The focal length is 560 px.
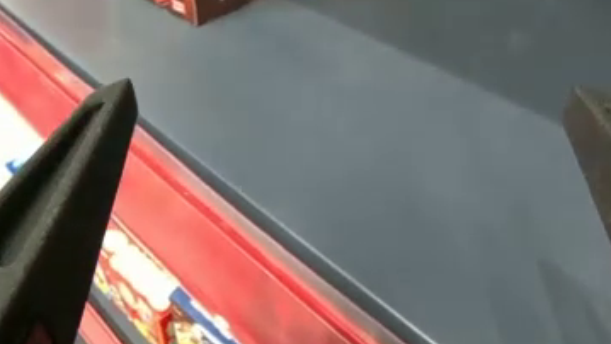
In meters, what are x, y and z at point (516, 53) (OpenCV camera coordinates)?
(0.121, -0.068, 0.310)

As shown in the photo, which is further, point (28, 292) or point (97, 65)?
point (97, 65)

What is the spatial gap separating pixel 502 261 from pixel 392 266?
0.043m

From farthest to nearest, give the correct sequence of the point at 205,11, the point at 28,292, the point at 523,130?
the point at 205,11
the point at 523,130
the point at 28,292

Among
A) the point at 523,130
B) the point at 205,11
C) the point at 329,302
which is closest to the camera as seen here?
the point at 329,302

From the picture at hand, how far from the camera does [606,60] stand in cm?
30.5

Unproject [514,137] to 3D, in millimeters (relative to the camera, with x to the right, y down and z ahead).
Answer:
(100, -17, 261)

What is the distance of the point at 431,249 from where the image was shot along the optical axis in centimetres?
21.9

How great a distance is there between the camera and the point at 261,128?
10.53 inches

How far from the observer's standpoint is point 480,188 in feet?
0.787

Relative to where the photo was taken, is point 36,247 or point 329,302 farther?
point 329,302

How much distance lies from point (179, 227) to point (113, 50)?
123 millimetres

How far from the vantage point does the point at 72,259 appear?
3.61 inches

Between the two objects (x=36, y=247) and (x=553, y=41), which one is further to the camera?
(x=553, y=41)

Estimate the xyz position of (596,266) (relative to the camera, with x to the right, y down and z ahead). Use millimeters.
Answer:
(111, 36, 213)

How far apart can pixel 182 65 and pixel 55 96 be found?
3.04 inches

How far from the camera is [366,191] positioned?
0.239 metres

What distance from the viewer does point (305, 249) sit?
22.2cm

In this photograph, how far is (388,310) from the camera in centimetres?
20.3

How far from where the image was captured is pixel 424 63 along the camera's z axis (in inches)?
11.91

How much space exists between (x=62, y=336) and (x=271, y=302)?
146mm

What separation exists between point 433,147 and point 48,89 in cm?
22.0

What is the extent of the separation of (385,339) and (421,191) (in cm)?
6.7
